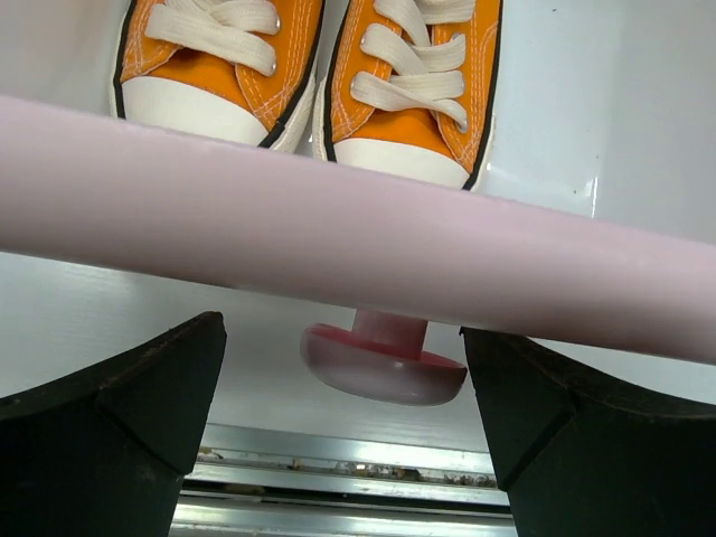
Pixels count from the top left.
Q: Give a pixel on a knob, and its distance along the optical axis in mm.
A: 385,366, 122 mm
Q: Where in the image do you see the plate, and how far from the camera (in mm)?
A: No plate visible.
